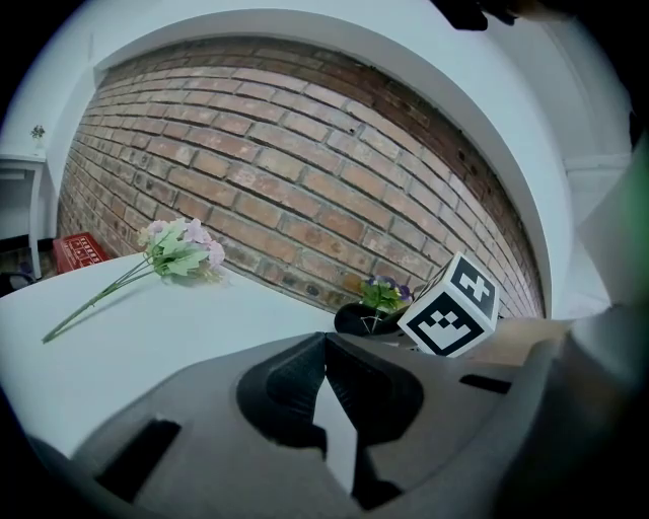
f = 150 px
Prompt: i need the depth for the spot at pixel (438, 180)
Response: Approx. 359 mm

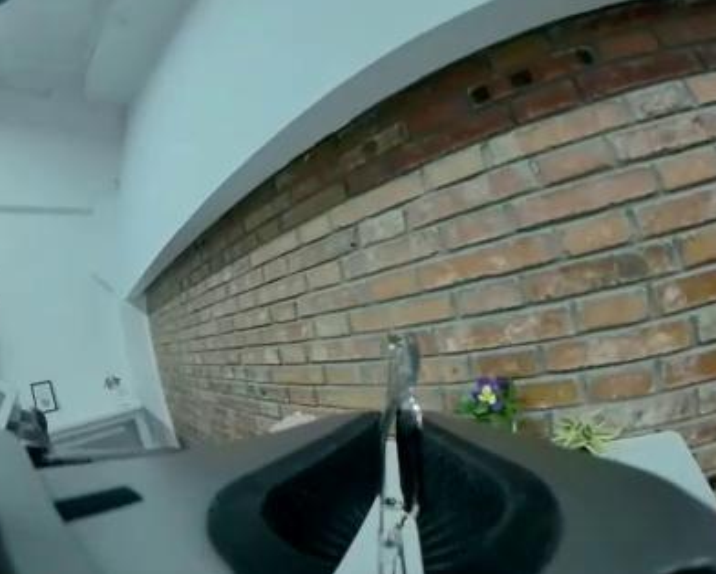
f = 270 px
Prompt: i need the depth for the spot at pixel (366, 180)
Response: Approx. 562 mm

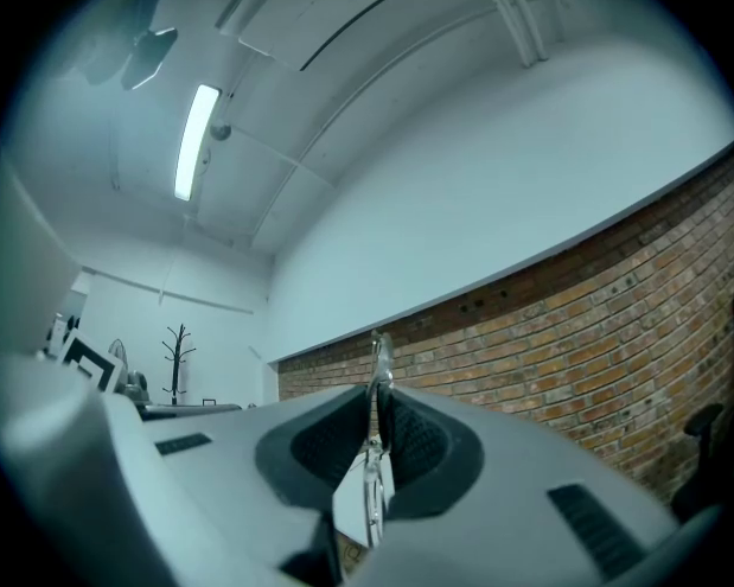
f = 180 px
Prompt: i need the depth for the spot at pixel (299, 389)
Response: Approx. 1654 mm

